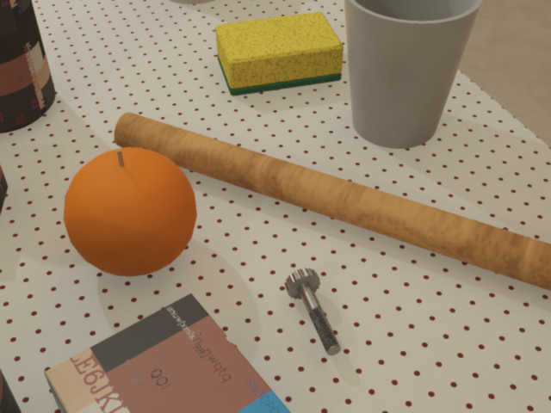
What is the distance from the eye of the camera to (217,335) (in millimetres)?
334

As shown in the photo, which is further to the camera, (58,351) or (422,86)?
(422,86)

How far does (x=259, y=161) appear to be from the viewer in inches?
17.16

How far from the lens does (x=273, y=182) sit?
430 millimetres

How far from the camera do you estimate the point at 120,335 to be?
1.098ft

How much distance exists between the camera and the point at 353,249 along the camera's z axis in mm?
415

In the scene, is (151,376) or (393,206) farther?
(393,206)

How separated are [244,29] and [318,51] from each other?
6.3 cm

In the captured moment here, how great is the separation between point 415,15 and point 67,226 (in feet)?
0.91

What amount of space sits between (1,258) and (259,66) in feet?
0.75

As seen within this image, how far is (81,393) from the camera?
1.023ft

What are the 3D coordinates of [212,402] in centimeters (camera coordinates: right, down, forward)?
(-2.8, 8.6, 30.8)

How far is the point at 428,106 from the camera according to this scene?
0.46 m

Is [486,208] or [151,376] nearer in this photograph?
[151,376]

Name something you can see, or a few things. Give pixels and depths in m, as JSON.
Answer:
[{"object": "sponge", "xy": [278, 53], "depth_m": 0.518}]

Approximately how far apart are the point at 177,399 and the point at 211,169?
0.17 metres

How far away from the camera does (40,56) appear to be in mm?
490

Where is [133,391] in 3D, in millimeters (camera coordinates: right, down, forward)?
(-63, 83, 312)
